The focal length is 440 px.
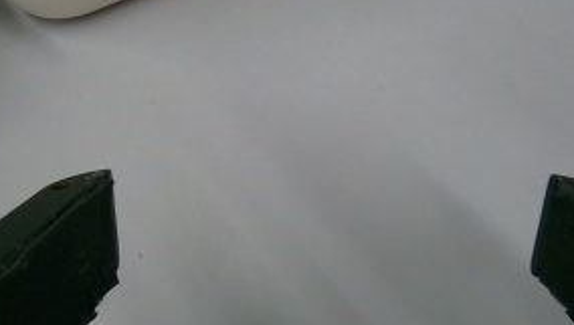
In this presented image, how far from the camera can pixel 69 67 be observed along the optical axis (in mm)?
211

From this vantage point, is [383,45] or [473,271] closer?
[473,271]

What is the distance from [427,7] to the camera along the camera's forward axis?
0.24 metres

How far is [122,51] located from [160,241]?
0.358ft

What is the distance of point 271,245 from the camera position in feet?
0.52

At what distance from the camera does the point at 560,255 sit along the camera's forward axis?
0.08m

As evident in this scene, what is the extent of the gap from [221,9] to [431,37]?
0.11 meters

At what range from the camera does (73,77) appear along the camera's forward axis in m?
0.21

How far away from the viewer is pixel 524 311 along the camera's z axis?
146 millimetres

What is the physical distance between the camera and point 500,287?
0.15 meters

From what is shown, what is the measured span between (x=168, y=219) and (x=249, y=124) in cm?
5.4

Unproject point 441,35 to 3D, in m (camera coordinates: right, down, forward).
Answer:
(0.080, -0.066, 0.226)

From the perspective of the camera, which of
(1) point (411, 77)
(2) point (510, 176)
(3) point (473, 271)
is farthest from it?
(1) point (411, 77)

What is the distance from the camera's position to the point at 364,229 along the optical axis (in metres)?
0.16

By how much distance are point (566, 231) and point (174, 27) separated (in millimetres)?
203

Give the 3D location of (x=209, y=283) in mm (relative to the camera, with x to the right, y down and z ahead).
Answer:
(-27, 42, 151)

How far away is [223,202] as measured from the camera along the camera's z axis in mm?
169

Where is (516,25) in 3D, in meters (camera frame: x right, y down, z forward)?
(0.121, -0.073, 0.231)

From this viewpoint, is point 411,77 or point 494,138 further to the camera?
point 411,77

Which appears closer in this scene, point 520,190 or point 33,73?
point 520,190

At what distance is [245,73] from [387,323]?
0.13 metres

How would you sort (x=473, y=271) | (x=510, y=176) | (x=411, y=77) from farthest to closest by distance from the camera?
(x=411, y=77), (x=510, y=176), (x=473, y=271)

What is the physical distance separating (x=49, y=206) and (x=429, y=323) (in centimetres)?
12.1
